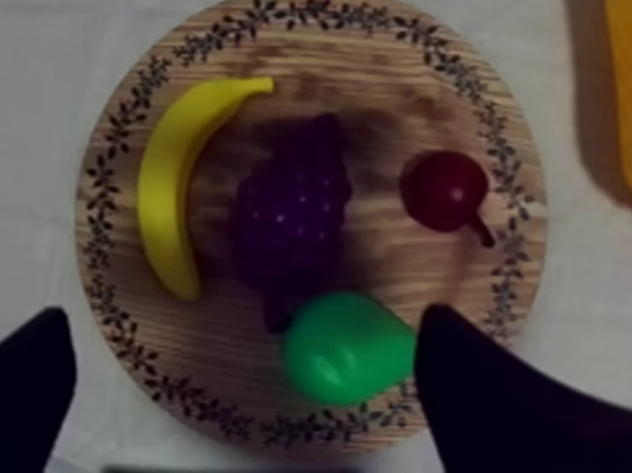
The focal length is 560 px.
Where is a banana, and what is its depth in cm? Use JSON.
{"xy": [202, 110], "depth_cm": 34.0}
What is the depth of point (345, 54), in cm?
35.4
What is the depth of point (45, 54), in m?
0.391
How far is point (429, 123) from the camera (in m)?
0.343
